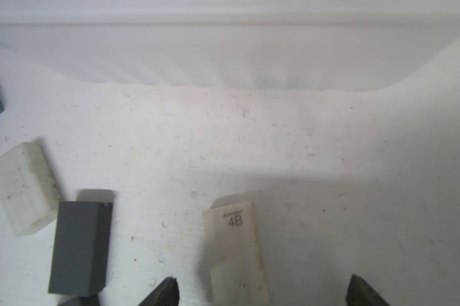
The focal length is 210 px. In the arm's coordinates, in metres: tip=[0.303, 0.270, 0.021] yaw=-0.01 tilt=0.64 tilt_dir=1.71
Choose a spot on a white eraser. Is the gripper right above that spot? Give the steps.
White eraser: at (236, 255)
Spot straight below the gripper: (263, 286)
Offset right in the picture ≈ -0.013 m
Offset up in the picture ≈ 0.012 m
Picture right, in the arm's axes = (cos(yaw), sin(yaw)) = (cos(-0.01), sin(-0.01)) = (1.000, -0.010)
Picture up, in the arm's axes = (-sin(yaw), cos(yaw)) = (0.010, 1.000)
Move = offset right × picture right + offset up × picture up = -0.013 × (1.000, -0.010) + 0.012 × (0.010, 1.000) = (-0.013, 0.012) m
Target = tip + move = (0.303, 0.270) + (-0.013, 0.012) = (0.290, 0.282) m
Length of the move = √((-0.013)² + 0.012²) = 0.018 m
Lined up (within 0.02 m)? 0.018 < 0.02, so yes
